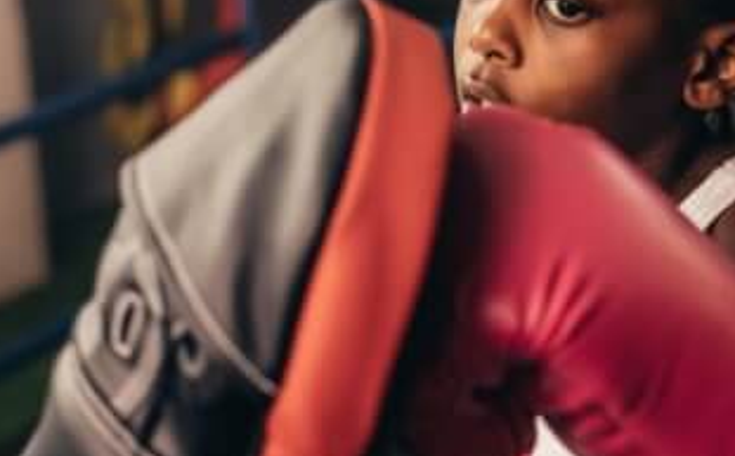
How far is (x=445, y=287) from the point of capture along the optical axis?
24.8 inches

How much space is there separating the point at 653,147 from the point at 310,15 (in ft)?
1.66

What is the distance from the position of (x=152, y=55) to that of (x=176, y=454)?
2731mm

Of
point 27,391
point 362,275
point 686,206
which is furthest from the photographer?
point 27,391

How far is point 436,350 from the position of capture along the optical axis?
629mm

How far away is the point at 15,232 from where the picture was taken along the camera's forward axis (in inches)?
115

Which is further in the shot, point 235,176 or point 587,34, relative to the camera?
point 587,34

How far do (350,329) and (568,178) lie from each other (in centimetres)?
12

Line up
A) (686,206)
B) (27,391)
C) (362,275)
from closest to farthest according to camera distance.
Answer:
1. (362,275)
2. (686,206)
3. (27,391)

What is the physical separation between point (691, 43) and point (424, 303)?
540 mm

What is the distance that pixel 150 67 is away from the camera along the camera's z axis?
2.28 m

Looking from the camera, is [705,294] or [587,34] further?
[587,34]

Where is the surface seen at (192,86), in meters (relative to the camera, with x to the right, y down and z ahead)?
(-0.35, -0.29, 3.41)

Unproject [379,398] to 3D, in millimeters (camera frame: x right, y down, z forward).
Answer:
(4, 59, 588)

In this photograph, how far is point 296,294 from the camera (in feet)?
1.91

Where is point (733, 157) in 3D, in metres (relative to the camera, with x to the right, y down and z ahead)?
(0.23, -0.04, 1.03)

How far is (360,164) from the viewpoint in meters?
0.59

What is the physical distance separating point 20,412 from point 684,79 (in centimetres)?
158

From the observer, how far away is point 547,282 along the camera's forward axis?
0.63m

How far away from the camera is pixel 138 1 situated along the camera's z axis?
10.7ft

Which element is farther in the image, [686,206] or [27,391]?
[27,391]

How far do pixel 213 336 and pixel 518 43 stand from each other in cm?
52

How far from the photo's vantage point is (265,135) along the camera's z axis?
0.61 meters
